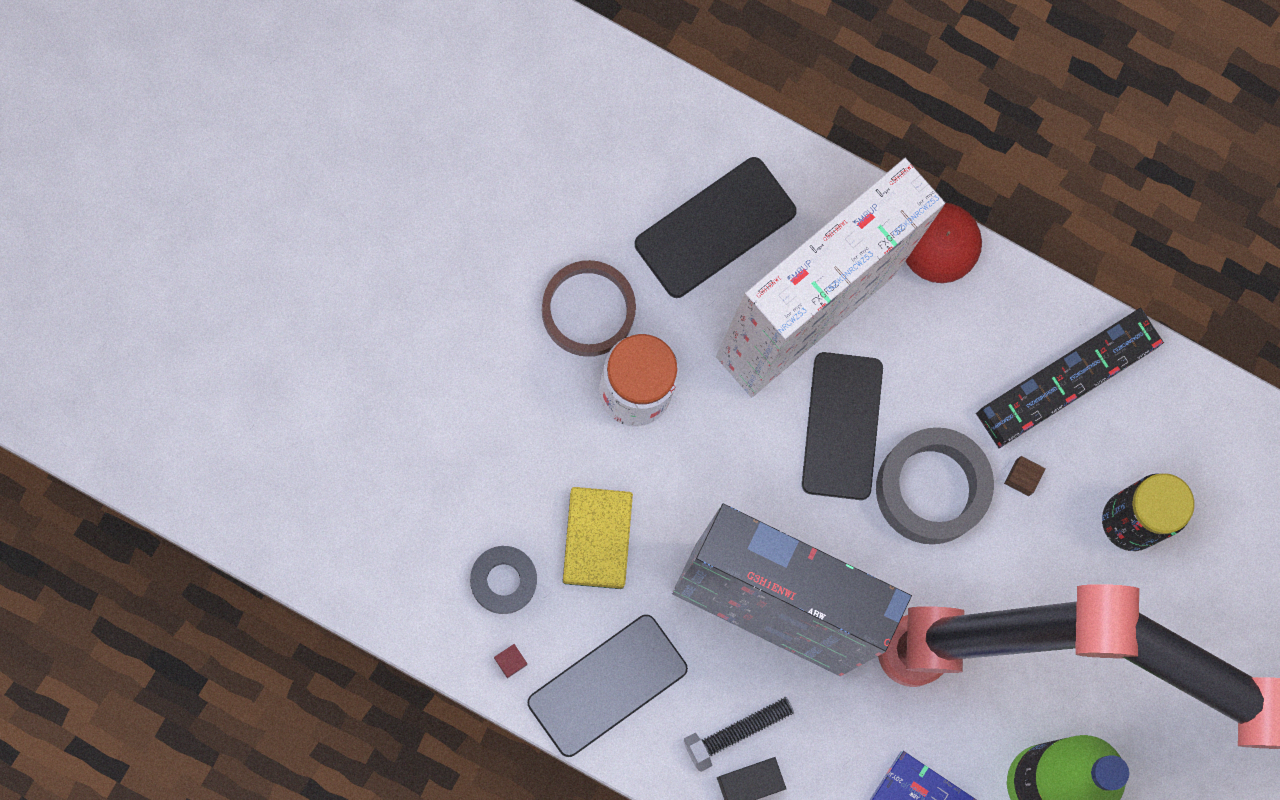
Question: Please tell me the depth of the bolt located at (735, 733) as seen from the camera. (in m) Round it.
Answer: 2.8

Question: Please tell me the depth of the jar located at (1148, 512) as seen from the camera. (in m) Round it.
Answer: 2.7

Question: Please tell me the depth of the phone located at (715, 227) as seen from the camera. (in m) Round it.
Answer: 2.9

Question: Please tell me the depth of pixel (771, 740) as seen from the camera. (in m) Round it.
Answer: 2.8

